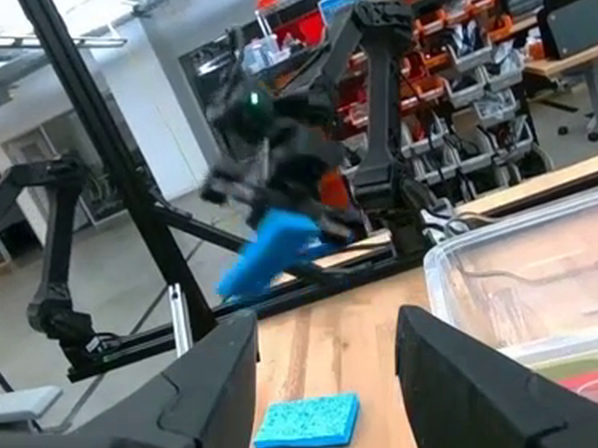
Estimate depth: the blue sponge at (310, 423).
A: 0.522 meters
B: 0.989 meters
A
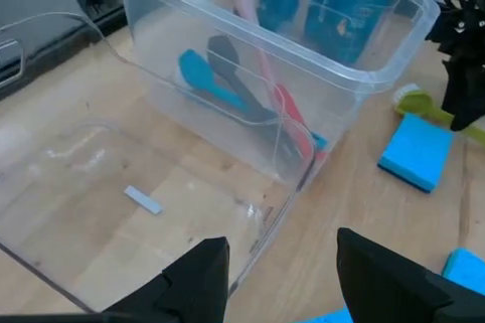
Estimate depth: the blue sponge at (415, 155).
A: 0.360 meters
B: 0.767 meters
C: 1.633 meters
A
